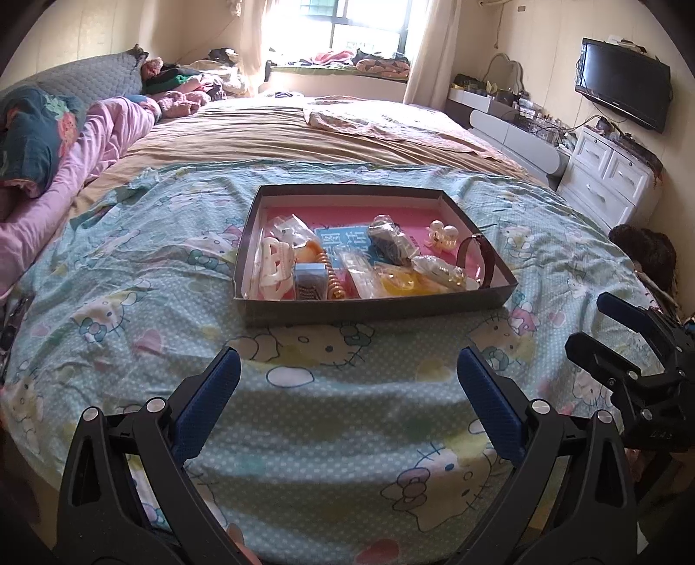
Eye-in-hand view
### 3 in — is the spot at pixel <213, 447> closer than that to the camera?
no

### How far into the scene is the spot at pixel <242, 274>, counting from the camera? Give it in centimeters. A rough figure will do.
It's about 25 cm away.

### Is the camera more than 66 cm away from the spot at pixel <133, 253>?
no

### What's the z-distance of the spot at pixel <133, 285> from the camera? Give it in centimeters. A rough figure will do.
That's 24 cm.

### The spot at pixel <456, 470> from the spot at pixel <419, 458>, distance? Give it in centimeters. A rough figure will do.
About 3 cm, straight-line.

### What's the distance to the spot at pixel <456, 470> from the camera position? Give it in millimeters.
Maybe 147 mm.

